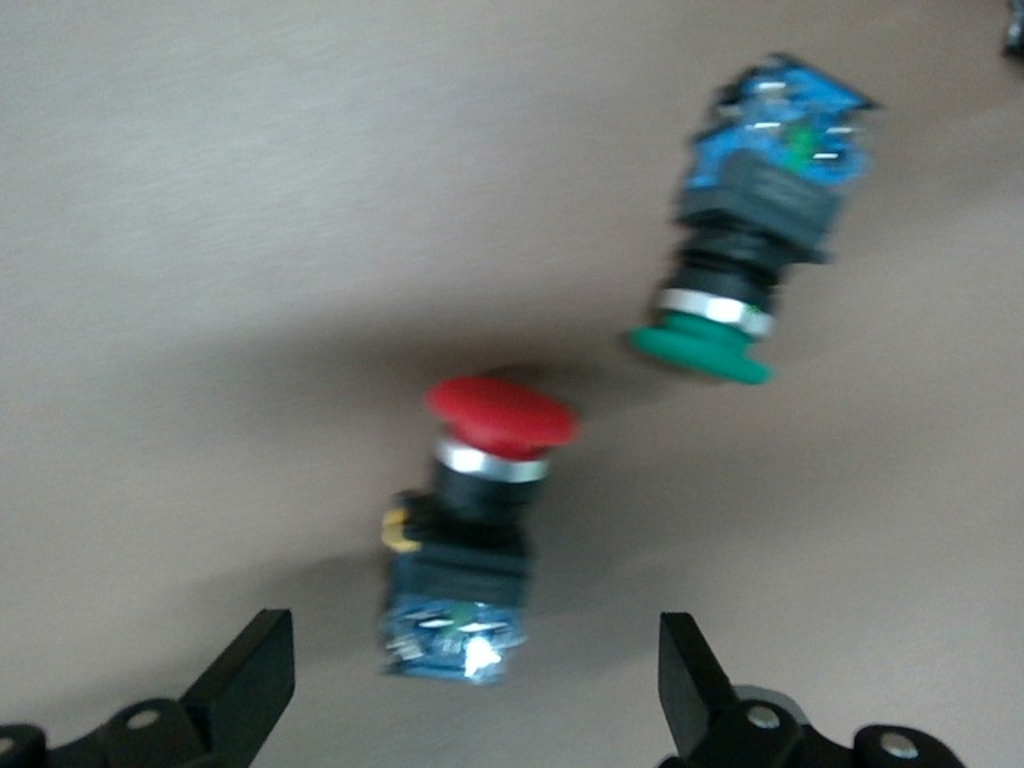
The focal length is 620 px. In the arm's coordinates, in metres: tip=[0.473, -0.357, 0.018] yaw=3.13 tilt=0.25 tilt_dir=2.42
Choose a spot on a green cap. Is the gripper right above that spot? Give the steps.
Green cap: at (695, 343)
Where the gripper would land: (478, 625)
Offset right in the image ≈ 0.059 m
Offset up in the image ≈ 0.072 m
Image right, in the arm's axes = (cos(yaw), sin(yaw)) = (cos(3.13), sin(3.13)) = (-1.000, 0.012)
Image up, in the arm's axes = (-sin(yaw), cos(yaw)) = (-0.012, -1.000)
Move = offset right × image right + offset up × image up = 0.059 × (-1.000, 0.012) + 0.072 × (-0.012, -1.000) = (-0.060, -0.071) m
Goal = tip + move = (0.473, -0.357) + (-0.060, -0.071) = (0.413, -0.428) m
Distance to move = √((-0.060)² + (-0.071)²) = 0.093 m
Lined up (within 0.02 m)? 0.093 ≥ 0.02, so no
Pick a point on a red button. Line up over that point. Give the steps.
Red button: at (500, 416)
Where the gripper would land: (478, 625)
Offset right in the image ≈ 0.008 m
Offset up in the image ≈ 0.056 m
Image right, in the arm's axes = (cos(yaw), sin(yaw)) = (cos(3.13), sin(3.13)) = (-1.000, 0.012)
Image up, in the arm's axes = (-sin(yaw), cos(yaw)) = (-0.012, -1.000)
Move = offset right × image right + offset up × image up = 0.008 × (-1.000, 0.012) + 0.056 × (-0.012, -1.000) = (-0.009, -0.056) m
Goal = tip + move = (0.473, -0.357) + (-0.009, -0.056) = (0.464, -0.413) m
Distance to move = √((-0.009)² + (-0.056)²) = 0.057 m
Lined up before moving (within 0.02 m)? 0.057 ≥ 0.02, so no
